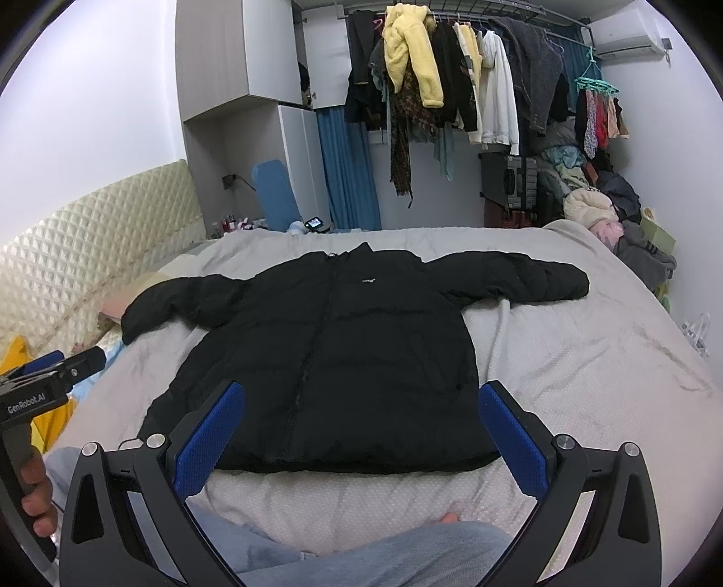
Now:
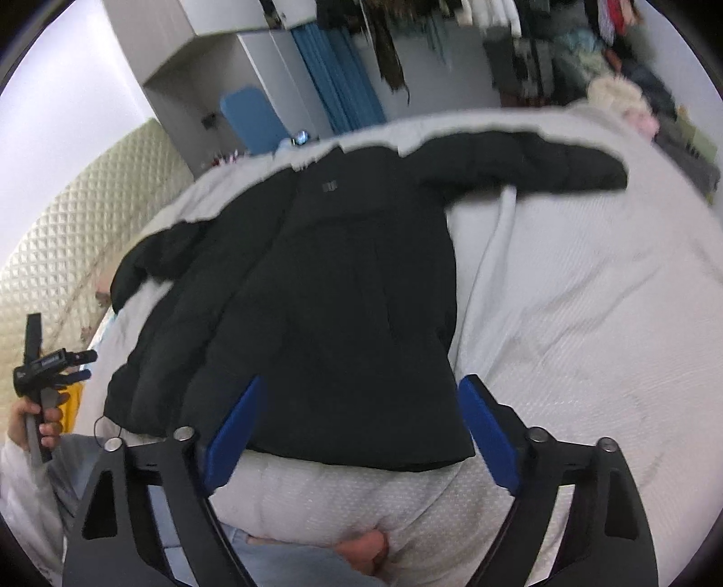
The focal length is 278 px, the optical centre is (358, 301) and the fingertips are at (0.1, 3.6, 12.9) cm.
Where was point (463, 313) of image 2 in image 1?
[483, 378]
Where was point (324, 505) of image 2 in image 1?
[405, 506]
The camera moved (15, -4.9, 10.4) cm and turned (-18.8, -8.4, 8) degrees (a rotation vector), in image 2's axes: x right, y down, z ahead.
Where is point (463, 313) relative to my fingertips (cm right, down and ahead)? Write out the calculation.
Same point in image 1: (483, 378)
Lens distortion: too large to triangulate
Depth ≈ 27.5 cm
Right of the camera ≈ 10.9 cm
Down from the camera ≈ 1.2 cm
From the fingertips = (right, down, depth) - fingertips = (10.9, 1.2, 27.5) - (0.1, 3.6, 12.9) = (10.8, -2.4, 14.6) cm
Would closing now pinch that exact spot? no
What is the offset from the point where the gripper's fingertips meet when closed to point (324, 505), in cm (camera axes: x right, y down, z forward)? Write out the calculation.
Same point in image 1: (405, 506)
Lens distortion: too large to triangulate
Depth ≈ 19.4 cm
Right of the camera ≈ -3.0 cm
Down from the camera ≈ 17.9 cm
From the fingertips = (right, down, depth) - fingertips = (-3.0, 17.9, 19.4) - (0.1, 3.6, 12.9) = (-3.1, 14.3, 6.5) cm
Would closing now pinch that exact spot? no
